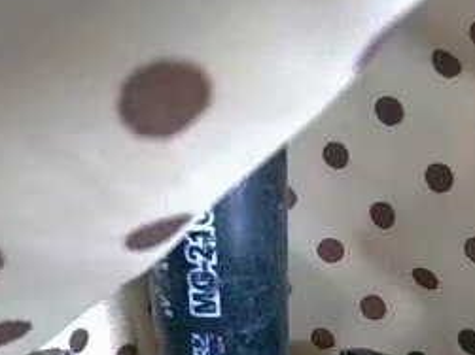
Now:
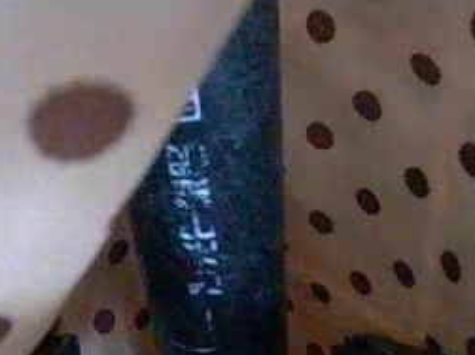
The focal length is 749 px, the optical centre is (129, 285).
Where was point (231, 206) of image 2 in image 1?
moved
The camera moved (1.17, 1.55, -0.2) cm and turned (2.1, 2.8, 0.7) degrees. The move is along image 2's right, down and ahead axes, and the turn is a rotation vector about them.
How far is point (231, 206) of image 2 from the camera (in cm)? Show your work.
Match in image 1: it moved, so can't triangulate
Depth by eye ≈ 8.1 cm
